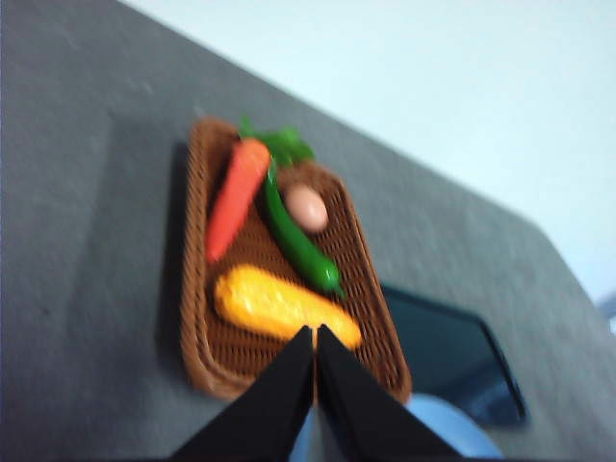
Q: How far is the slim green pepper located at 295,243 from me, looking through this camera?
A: 0.441 metres
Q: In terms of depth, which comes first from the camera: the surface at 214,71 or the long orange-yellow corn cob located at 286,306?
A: the long orange-yellow corn cob located at 286,306
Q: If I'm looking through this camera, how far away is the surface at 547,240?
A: 1.144 metres
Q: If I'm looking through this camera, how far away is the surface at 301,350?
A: 0.104 metres
